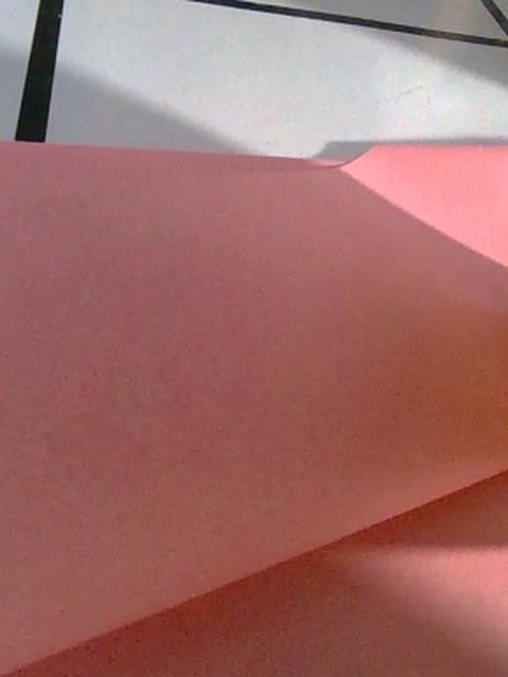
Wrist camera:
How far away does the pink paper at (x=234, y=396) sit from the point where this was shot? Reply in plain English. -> The camera is 75 millimetres from the pink paper at (x=234, y=396).
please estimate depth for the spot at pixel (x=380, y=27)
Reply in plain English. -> The camera is 145 millimetres from the spot at pixel (x=380, y=27).
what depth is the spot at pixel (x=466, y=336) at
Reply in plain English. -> Roughly 87 millimetres.
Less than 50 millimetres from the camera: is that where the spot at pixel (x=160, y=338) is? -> no
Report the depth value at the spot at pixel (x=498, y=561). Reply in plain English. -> About 67 millimetres.
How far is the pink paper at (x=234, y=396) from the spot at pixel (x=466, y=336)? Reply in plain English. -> Around 32 millimetres.
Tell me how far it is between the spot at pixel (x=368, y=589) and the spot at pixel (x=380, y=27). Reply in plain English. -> Somewhere around 123 millimetres.
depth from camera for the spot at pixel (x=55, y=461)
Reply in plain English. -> 66 millimetres or so.
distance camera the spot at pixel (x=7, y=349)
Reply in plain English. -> Close to 74 millimetres.
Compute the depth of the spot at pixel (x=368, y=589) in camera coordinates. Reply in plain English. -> It's 63 millimetres away.
